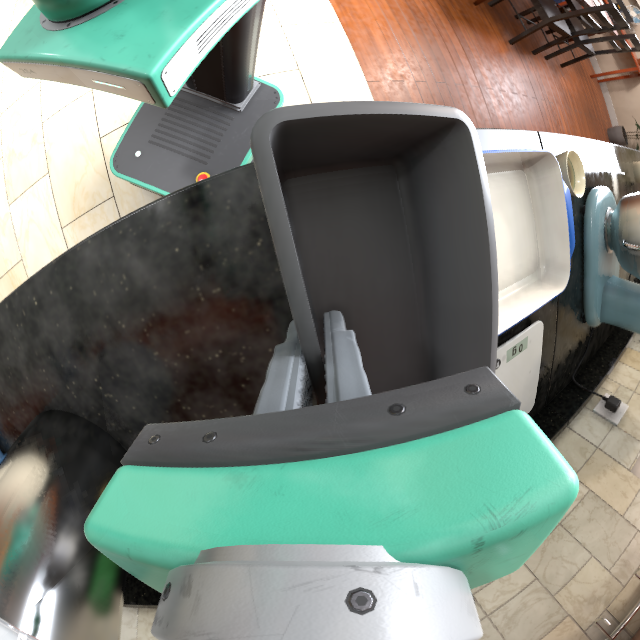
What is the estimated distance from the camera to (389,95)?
3.440 ft

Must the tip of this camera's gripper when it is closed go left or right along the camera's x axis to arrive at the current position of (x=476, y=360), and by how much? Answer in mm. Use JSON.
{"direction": "right", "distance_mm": 115}

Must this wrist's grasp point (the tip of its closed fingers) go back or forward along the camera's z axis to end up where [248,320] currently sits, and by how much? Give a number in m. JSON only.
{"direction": "forward", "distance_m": 0.095}

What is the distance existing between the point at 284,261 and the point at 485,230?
120 mm

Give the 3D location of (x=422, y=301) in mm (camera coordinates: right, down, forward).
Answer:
(83, -15, 219)

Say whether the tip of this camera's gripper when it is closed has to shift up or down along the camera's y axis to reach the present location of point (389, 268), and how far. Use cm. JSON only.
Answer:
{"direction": "up", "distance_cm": 4.6}

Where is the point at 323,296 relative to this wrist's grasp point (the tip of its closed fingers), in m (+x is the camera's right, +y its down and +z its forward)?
(0.003, -0.024, 0.012)

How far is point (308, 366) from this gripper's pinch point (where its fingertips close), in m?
0.055

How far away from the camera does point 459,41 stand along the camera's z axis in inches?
39.37

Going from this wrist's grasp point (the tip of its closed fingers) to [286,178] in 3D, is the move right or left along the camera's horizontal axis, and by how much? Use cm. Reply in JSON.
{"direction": "left", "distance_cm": 2.1}

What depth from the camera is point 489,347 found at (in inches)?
6.64

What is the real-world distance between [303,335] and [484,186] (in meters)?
0.134

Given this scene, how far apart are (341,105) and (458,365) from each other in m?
0.194

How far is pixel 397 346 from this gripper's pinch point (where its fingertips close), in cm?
7.8

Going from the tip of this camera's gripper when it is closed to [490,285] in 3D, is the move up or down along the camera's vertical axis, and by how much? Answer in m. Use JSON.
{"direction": "up", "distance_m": 0.029}

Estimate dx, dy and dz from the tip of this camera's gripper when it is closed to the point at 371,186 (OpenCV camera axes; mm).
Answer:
(37, -102, -1)

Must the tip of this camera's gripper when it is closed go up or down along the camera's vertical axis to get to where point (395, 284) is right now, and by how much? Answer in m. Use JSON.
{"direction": "up", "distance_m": 0.035}

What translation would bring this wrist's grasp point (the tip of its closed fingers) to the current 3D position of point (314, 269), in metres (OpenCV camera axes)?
(-0.003, -0.042, 0.005)

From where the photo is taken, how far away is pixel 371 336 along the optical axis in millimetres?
217

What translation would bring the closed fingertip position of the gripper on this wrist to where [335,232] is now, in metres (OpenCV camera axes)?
(0.011, -0.067, 0.001)
